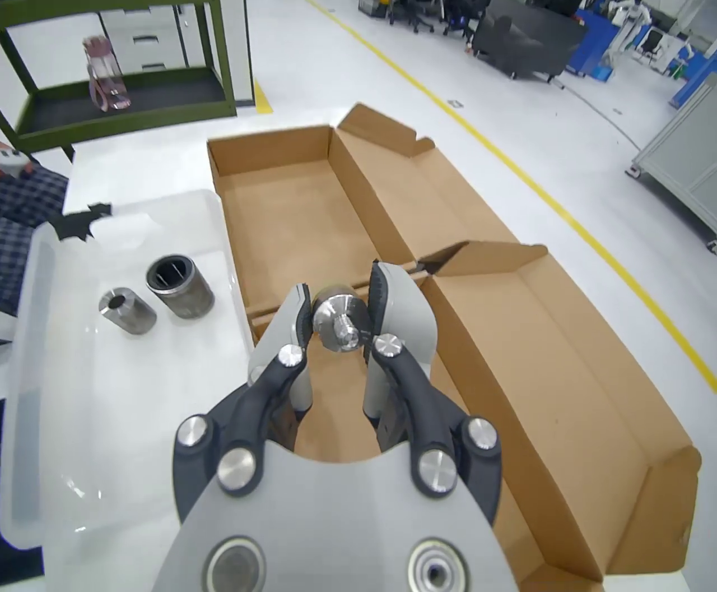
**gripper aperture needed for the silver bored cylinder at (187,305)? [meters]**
0.051 meters

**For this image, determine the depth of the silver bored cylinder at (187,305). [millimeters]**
308 millimeters

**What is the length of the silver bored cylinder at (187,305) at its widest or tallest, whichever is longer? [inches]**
3.2 inches

